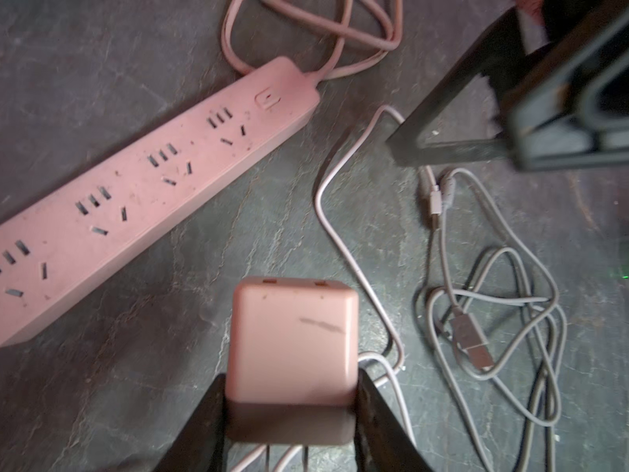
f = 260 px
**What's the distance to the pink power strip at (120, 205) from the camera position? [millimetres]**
Looks like 133 mm.

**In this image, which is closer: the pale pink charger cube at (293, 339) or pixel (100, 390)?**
Should be the pale pink charger cube at (293, 339).

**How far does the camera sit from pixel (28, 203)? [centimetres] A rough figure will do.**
Somewhere near 14 cm.

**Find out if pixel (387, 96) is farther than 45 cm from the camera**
No

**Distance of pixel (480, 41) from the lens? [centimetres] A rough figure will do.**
About 13 cm.

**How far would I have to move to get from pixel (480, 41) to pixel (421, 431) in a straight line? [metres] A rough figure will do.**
Close to 0.22 m.

